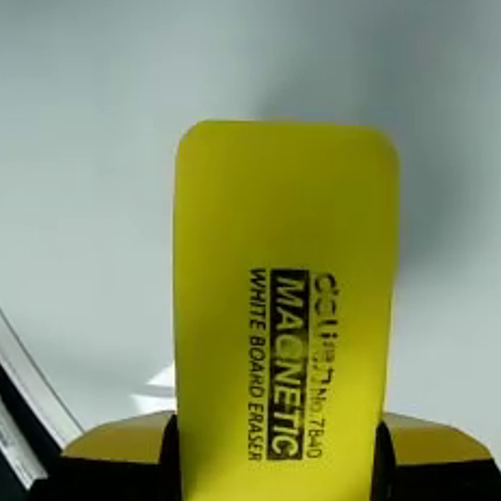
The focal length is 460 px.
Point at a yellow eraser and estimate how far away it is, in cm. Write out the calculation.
Location: (288, 206)
Edges: (175, 339), (387, 339)
Apparent size = 387 − 175 = 212 px
Physical size ≈ 4.3 cm
Distance from the camera = focal length × physical size / apparent size = 460 × 4.3 / 212 = 9.3 cm
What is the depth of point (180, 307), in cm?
8.6
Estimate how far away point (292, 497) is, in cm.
8.6
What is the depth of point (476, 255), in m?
0.18
